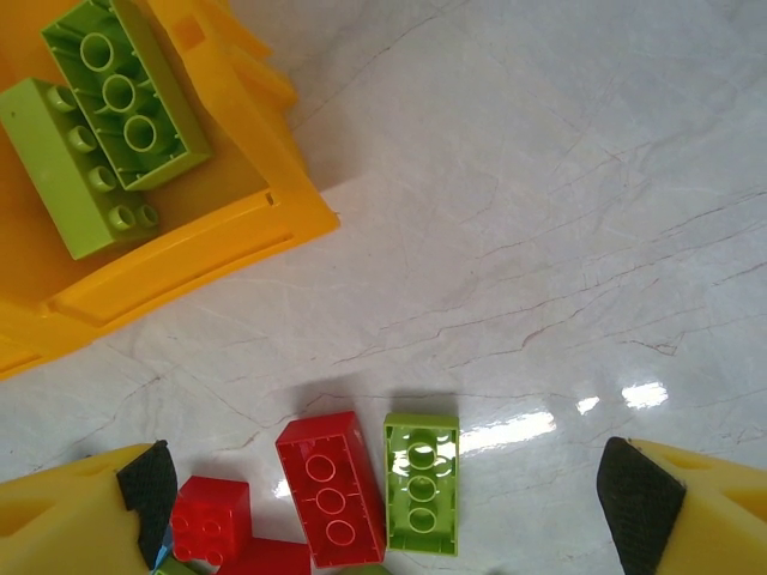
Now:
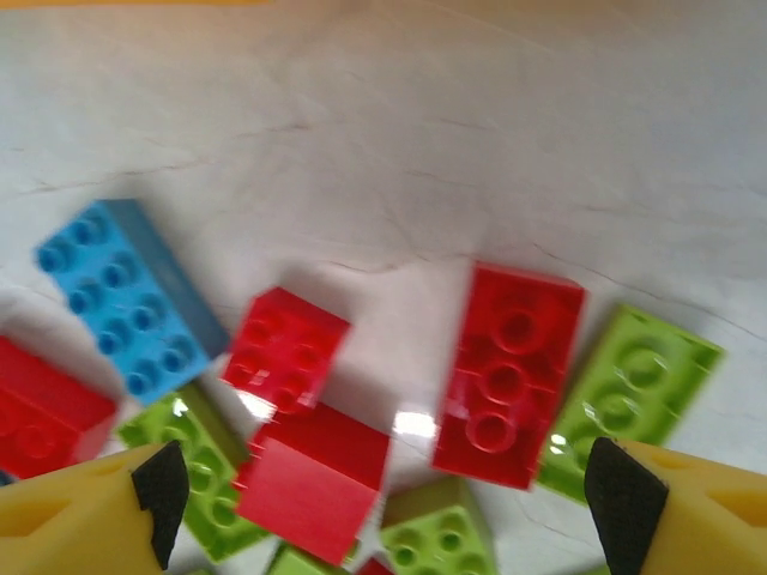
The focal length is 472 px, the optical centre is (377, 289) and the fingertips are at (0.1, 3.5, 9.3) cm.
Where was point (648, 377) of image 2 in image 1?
[427, 456]
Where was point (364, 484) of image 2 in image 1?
out of view
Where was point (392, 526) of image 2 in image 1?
out of view
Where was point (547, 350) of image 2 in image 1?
[342, 471]
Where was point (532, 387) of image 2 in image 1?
[348, 496]
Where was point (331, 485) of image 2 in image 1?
out of view
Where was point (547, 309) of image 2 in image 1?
[328, 447]
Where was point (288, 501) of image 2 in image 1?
out of view
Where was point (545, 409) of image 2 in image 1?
[363, 506]
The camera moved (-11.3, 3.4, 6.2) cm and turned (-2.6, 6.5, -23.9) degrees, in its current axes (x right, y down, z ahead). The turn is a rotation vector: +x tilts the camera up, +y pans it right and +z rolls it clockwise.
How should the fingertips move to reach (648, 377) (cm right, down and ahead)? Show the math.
Same point in image 1: (427, 456)
Lens distortion: small
Without the rotation = (427, 456) rotated by (2.6, -6.5, 23.9) degrees = (308, 428)
Shift in x = 308 − 648 = -340 px
Pixels from centre = 308 − 377 = -69 px
Depth = (focal length × move right − pixels from centre × move ahead) ÷ shift = (472 × (-11.3) − (-69) × 6.2) ÷ (-340) = (-5333.6 − (-427.8)) ÷ (-340) = -4905.8 ÷ (-340) = 14.4 cm
Right of the camera = (x − centre x) × depth ÷ focal length = (648 − 377) × 14.4 ÷ 472 = 8.3 cm
Down from the camera = (y − centre y) × depth ÷ focal length = (377 − 289) × 14.4 ÷ 472 = 2.7 cm
Offset = (right, down, depth) − fingertips = (8.3, 2.7, 14.4) − (0.1, 3.5, 9.3) = (8.2, -0.8, 5.1) cm
Between the fingers? no
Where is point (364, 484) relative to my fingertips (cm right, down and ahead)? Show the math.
Same point in image 1: out of view, so can't triangulate
Depth by eye ≈ 14.1 cm
Right of the camera = (x − centre x) × depth ÷ focal length = (364 − 377) × 14.1 ÷ 472 = -0.4 cm
Down from the camera = (y − centre y) × depth ÷ focal length = (484 − 289) × 14.1 ÷ 472 = 5.8 cm
Offset = (right, down, depth) − fingertips = (-0.4, 5.8, 14.1) − (0.1, 3.5, 9.3) = (-0.5, 2.3, 4.8) cm
Between the fingers? no
